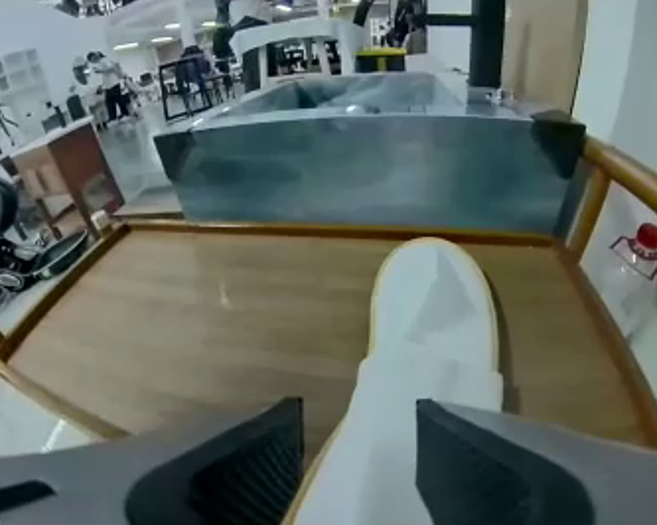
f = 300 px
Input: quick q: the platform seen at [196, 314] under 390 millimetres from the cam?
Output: yes
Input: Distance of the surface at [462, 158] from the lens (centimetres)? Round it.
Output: approximately 29 centimetres
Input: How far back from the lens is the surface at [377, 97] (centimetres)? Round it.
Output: approximately 68 centimetres
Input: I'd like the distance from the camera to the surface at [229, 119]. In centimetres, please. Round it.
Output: approximately 35 centimetres
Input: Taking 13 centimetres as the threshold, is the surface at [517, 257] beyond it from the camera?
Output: yes
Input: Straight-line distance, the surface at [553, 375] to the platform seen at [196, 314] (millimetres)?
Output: approximately 338 millimetres
